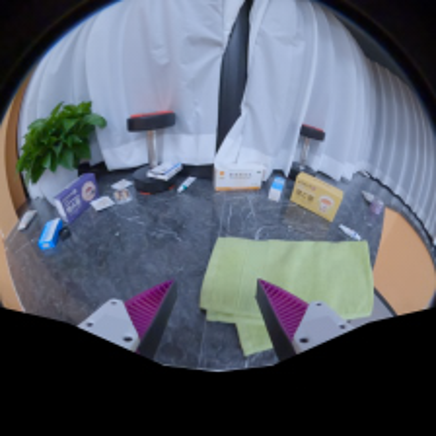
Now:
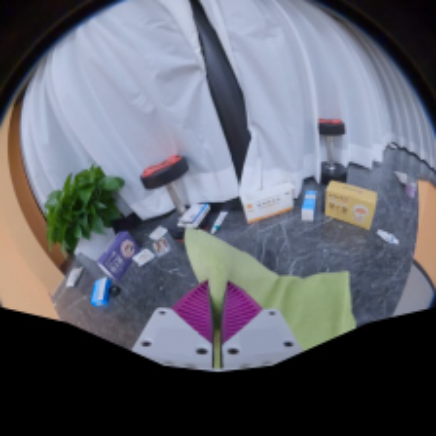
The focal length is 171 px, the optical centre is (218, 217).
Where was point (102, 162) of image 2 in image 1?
[94, 98]
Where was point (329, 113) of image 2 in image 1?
[314, 122]
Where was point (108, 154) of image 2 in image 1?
[104, 93]
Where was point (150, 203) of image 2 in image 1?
[123, 152]
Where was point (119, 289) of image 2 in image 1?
[70, 232]
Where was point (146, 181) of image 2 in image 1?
[133, 122]
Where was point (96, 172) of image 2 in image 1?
[84, 107]
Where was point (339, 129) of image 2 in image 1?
[319, 135]
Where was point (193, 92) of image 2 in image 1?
[208, 61]
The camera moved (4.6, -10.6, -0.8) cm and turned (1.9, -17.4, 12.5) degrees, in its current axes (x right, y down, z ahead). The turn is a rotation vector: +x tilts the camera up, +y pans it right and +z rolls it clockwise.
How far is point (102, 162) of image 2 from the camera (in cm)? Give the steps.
Match in image 1: (94, 98)
Lens distortion: too large to triangulate
Depth by eye ≈ 48.4 cm
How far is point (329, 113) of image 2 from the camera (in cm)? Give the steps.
Match in image 1: (314, 122)
Lens distortion: too large to triangulate
Depth by eye ≈ 49.4 cm
